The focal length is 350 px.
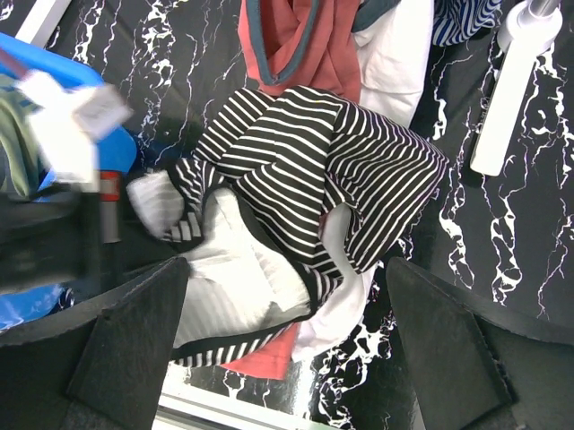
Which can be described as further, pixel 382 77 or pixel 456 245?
pixel 456 245

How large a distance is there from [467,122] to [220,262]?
32.4 cm

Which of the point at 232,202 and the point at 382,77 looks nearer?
the point at 232,202

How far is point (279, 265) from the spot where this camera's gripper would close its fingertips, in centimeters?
13.8

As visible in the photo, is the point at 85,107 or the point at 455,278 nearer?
the point at 85,107

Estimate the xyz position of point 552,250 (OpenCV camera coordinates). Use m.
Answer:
(0.277, 0.033, 0.368)

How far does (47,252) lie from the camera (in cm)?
21.1

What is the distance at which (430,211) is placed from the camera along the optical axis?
0.392m

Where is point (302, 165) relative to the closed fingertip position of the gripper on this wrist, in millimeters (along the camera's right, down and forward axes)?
(11, -61, 125)

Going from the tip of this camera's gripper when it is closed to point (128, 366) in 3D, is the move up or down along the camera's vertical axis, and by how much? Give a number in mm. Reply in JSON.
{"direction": "down", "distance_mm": 21}

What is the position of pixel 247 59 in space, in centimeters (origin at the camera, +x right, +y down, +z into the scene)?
(-3.7, -13.9, 30.4)

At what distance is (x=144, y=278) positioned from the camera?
11.6 centimetres

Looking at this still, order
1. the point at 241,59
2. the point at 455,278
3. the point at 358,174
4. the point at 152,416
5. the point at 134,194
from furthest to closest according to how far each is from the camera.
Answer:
the point at 241,59 → the point at 455,278 → the point at 358,174 → the point at 134,194 → the point at 152,416

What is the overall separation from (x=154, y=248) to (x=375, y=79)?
9.98 inches

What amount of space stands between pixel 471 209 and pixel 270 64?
0.264 metres

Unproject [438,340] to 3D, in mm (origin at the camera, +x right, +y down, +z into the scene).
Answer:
(42, 35, 99)

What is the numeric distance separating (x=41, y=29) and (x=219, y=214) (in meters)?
0.448

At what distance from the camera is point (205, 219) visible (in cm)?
29.8

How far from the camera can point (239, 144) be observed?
1.026 feet

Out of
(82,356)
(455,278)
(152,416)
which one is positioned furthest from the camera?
(455,278)

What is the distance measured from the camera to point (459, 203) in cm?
39.0

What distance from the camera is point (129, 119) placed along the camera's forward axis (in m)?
0.467

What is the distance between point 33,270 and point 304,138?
201 millimetres

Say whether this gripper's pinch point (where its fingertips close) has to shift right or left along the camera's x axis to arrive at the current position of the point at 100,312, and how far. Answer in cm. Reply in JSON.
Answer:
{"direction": "left", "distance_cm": 4.6}

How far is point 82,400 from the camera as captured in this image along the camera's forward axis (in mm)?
74

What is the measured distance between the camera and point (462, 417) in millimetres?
86

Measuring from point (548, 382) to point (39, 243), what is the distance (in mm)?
244
